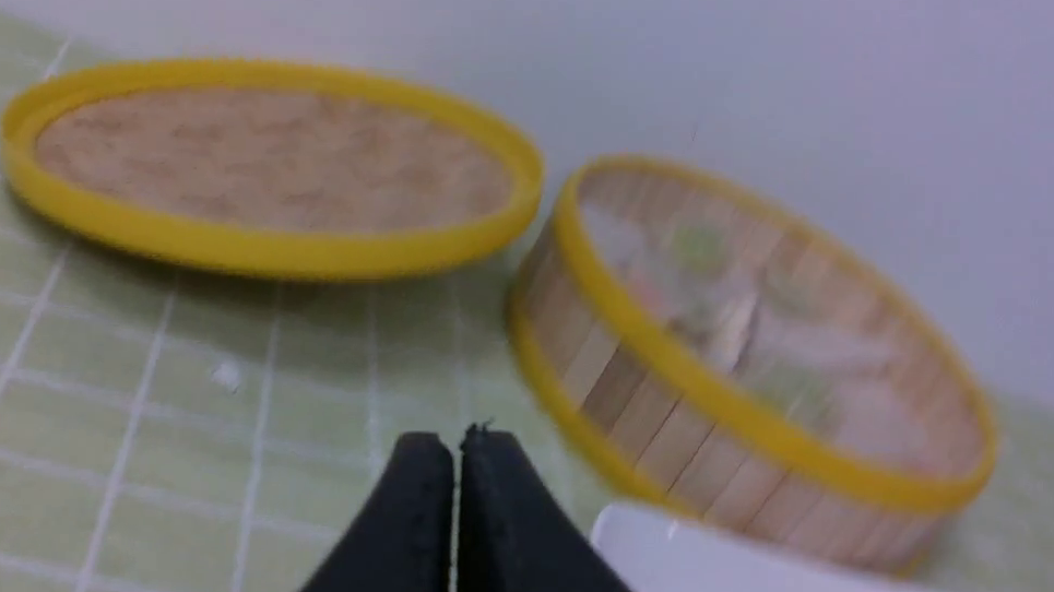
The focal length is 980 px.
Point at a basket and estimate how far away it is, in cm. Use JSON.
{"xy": [685, 444], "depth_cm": 44.0}
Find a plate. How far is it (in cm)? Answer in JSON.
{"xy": [724, 588], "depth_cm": 42.1}
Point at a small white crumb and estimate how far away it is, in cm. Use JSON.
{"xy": [224, 375], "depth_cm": 40.9}
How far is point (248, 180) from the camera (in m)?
0.510
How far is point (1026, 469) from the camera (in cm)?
68.3
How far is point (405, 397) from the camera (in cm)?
44.8
